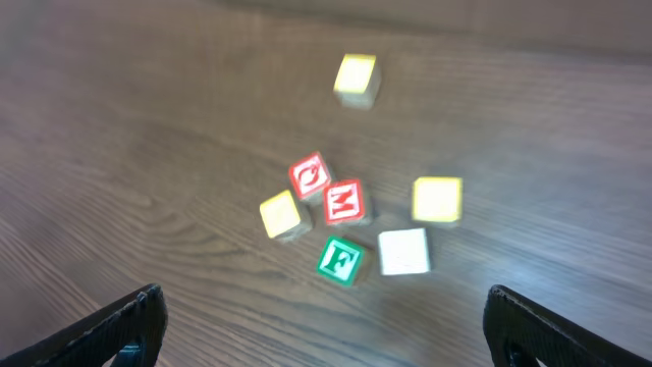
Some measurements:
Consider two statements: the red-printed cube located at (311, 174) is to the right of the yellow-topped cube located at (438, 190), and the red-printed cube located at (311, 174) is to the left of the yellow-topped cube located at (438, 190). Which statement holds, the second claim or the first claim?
the second claim
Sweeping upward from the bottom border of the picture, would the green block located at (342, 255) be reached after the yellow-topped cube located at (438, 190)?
no
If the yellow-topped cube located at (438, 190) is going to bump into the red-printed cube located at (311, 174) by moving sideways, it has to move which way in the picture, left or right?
left
